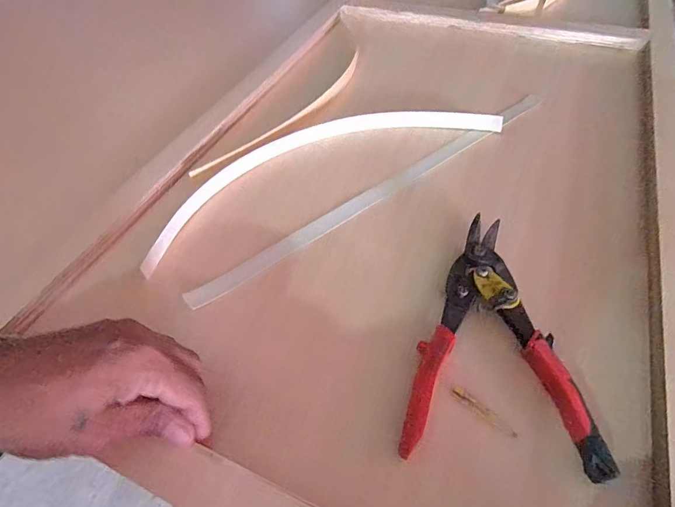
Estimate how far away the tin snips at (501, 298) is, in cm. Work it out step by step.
Endpoints: (476, 214), (615, 477)
Actual span ≈ 25.3 cm
Apparent span = √((615 - 476)² + (477 - 214)²) = 297 px
Focal length ≈ 400 px
Depth = focal length · actual span / apparent span = 400 · 25.3 / 297 = 34.1 cm
